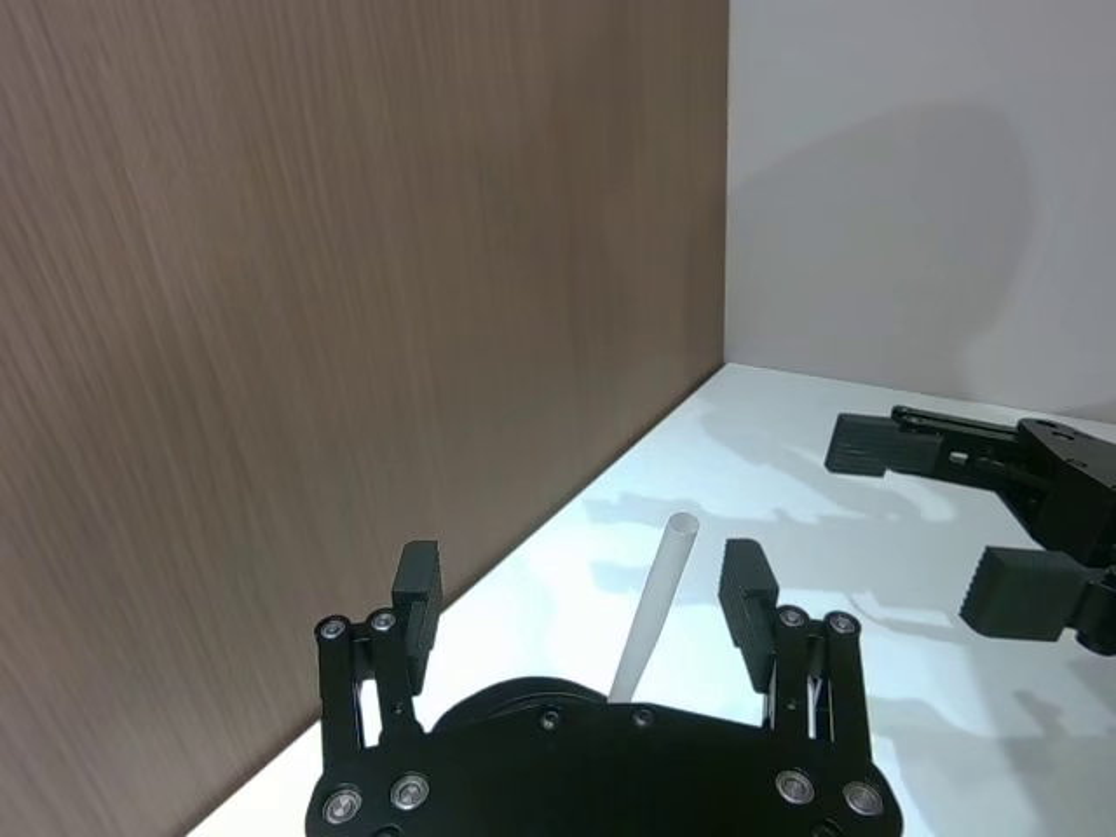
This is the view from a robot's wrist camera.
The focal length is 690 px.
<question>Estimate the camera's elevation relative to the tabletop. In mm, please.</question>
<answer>301</answer>
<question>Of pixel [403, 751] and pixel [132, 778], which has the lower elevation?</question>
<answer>pixel [132, 778]</answer>
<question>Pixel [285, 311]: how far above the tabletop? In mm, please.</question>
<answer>210</answer>
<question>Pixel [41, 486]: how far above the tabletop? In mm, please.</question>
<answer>176</answer>
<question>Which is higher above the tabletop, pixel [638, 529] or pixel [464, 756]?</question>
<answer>pixel [464, 756]</answer>
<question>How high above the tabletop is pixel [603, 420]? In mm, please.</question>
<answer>39</answer>
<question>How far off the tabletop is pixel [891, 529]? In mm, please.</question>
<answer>0</answer>
